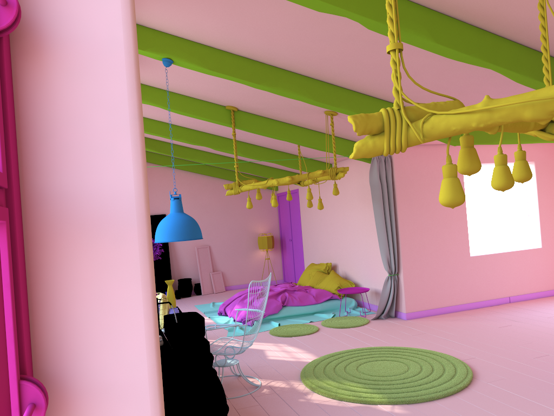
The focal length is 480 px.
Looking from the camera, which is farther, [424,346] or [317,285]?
[317,285]

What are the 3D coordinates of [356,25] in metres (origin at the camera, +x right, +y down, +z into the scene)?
(0.73, -1.71, 4.38)

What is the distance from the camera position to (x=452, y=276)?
27.4ft

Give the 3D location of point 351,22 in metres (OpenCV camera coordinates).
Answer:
(0.68, -1.72, 4.33)

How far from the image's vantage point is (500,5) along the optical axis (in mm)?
3708

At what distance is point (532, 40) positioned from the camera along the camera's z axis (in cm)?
412

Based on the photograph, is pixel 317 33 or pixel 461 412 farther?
pixel 317 33

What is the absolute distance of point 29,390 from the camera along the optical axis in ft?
2.26

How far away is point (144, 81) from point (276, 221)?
7339 mm

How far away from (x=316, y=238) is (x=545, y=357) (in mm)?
6247

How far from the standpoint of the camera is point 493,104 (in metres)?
1.74

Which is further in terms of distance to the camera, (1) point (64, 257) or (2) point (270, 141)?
(2) point (270, 141)

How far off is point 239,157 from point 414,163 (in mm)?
4469

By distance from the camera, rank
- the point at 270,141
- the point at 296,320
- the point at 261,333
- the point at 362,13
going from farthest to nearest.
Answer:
the point at 270,141 → the point at 296,320 → the point at 261,333 → the point at 362,13

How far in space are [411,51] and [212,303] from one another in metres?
7.87

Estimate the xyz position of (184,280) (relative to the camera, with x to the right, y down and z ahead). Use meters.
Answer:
(-2.38, 1.72, 12.40)

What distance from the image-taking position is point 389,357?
587 centimetres

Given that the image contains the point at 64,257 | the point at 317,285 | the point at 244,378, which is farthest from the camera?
the point at 317,285

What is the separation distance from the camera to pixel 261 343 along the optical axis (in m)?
7.25

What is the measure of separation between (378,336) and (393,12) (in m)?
5.88

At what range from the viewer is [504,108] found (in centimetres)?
171

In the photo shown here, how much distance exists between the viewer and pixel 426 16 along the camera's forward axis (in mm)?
3889

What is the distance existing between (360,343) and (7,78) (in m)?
6.63
